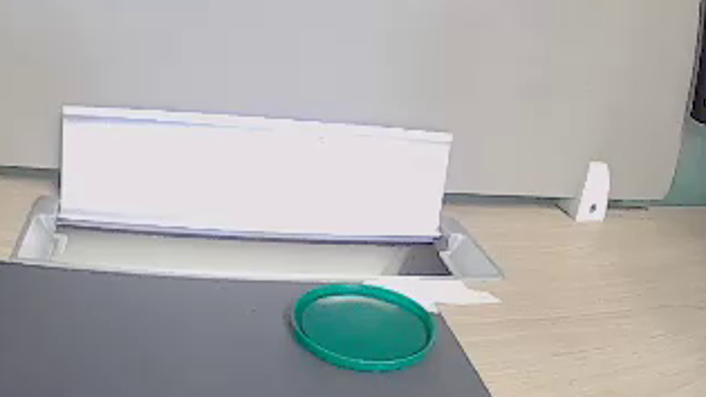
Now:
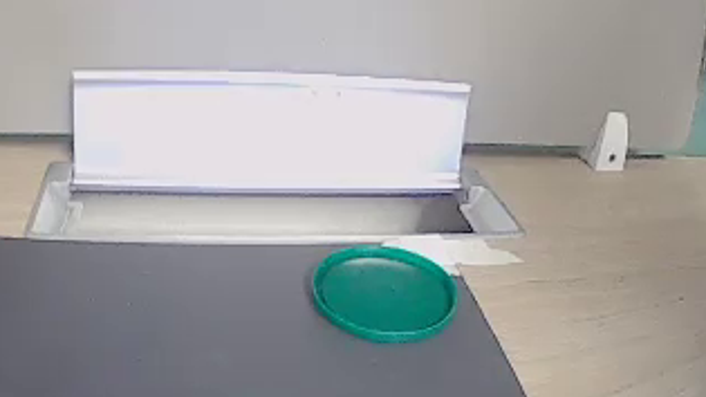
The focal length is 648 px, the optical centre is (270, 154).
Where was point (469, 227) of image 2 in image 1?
[448, 271]
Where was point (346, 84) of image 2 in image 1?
[330, 130]
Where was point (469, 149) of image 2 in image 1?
[449, 198]
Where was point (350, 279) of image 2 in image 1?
[331, 313]
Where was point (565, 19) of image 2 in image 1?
[548, 68]
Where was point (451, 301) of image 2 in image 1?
[430, 335]
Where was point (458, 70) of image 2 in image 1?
[439, 121]
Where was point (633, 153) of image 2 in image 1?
[614, 203]
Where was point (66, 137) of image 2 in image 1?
[53, 172]
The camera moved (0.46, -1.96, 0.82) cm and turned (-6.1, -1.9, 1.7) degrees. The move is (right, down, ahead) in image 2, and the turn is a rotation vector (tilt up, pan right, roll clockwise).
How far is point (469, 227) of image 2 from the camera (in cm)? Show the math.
Same point in image 1: (448, 271)
Lens distortion: too large to triangulate
Estimated depth ~ 48.0 cm
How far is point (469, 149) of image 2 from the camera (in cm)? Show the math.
Same point in image 1: (449, 198)
Lens distortion: too large to triangulate
Estimated depth ~ 55.9 cm
